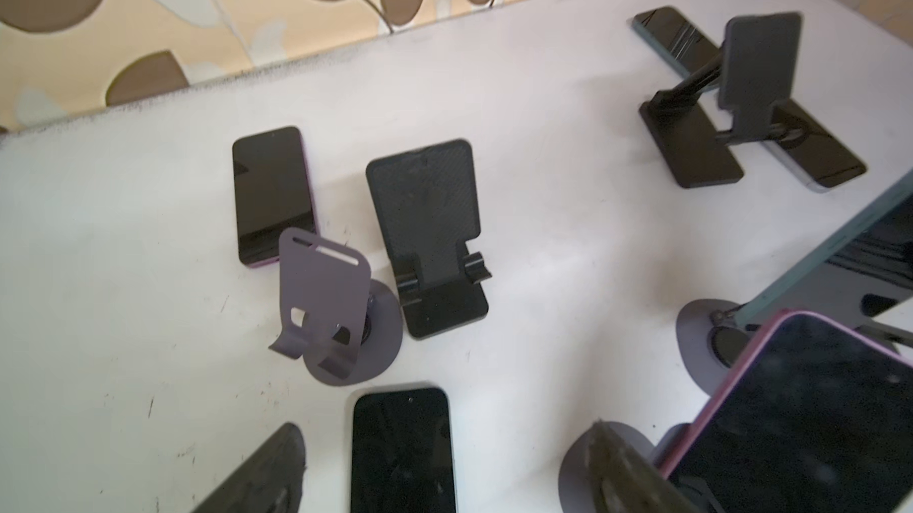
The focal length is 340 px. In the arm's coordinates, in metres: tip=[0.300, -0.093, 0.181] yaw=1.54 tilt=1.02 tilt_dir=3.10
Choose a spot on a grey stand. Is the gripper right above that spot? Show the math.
Grey stand: pixel (345, 337)
Where the gripper would land: (443, 455)
Offset right in the picture ≈ -0.066 m
Offset up in the picture ≈ 0.063 m
Picture right, in the arm's axes = (cos(yaw), sin(yaw)) = (cos(1.54), sin(1.54)) = (0.031, 1.000)
Picture up, in the arm's axes = (-sin(yaw), cos(yaw)) = (-1.000, 0.031)
Move = offset right × picture right + offset up × picture up = -0.066 × (0.031, 1.000) + 0.063 × (-1.000, 0.031) = (-0.065, -0.064) m
Goal = tip + move = (0.300, -0.093) + (-0.065, -0.064) = (0.235, -0.157) m
Distance to move = √((-0.065)² + (-0.064)²) = 0.091 m
Lined up (within 0.02 m)? 0.091 ≥ 0.02, so no
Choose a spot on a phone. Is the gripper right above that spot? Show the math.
Phone: pixel (403, 478)
Where the gripper would land: (443, 455)
Offset right in the picture ≈ -0.027 m
Offset up in the picture ≈ -0.013 m
Picture right, in the arm's axes = (cos(yaw), sin(yaw)) = (cos(1.54), sin(1.54)) = (0.031, 1.000)
Picture up, in the arm's axes = (-sin(yaw), cos(yaw)) = (-1.000, 0.031)
Move = offset right × picture right + offset up × picture up = -0.027 × (0.031, 1.000) + (-0.013) × (-1.000, 0.031) = (0.012, -0.027) m
Goal = tip + move = (0.300, -0.093) + (0.012, -0.027) = (0.312, -0.120) m
Distance to move = √(0.012² + (-0.027)²) = 0.030 m
Lined up (within 0.02 m)? 0.030 ≥ 0.02, so no
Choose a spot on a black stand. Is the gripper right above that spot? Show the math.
Black stand: pixel (752, 67)
Where the gripper would land: (443, 455)
Offset right in the picture ≈ 0.261 m
Offset up in the picture ≈ 0.266 m
Picture right, in the arm's axes = (cos(yaw), sin(yaw)) = (cos(1.54), sin(1.54)) = (0.031, 1.000)
Picture up, in the arm's axes = (-sin(yaw), cos(yaw)) = (-1.000, 0.031)
Move = offset right × picture right + offset up × picture up = 0.261 × (0.031, 1.000) + 0.266 × (-1.000, 0.031) = (-0.258, 0.269) m
Goal = tip + move = (0.300, -0.093) + (-0.258, 0.269) = (0.042, 0.176) m
Distance to move = √((-0.258)² + 0.269²) = 0.373 m
Lined up (within 0.02 m)? 0.373 ≥ 0.02, so no
